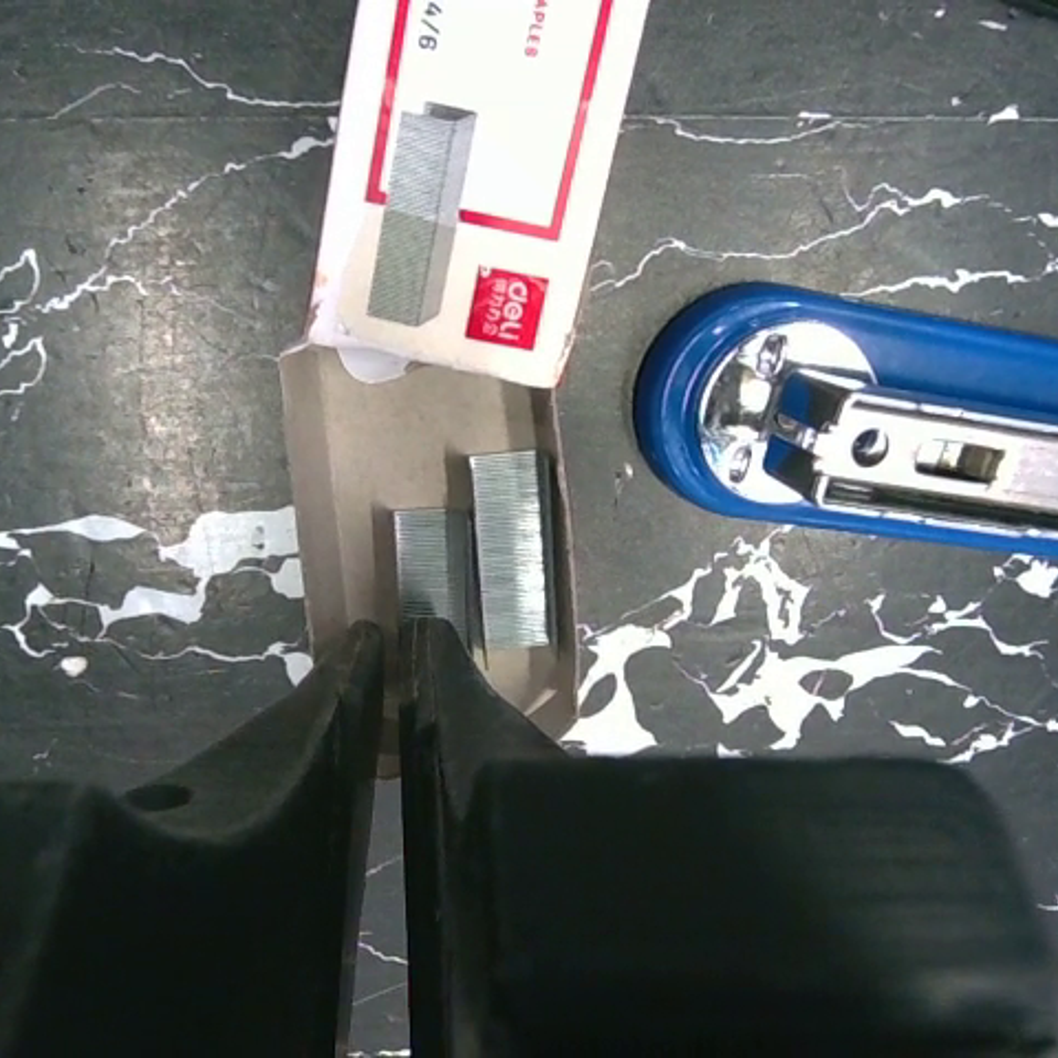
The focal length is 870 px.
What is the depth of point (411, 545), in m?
0.147
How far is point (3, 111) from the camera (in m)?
0.125
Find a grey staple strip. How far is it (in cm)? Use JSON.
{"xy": [426, 166], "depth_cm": 11.4}
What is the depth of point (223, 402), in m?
0.140
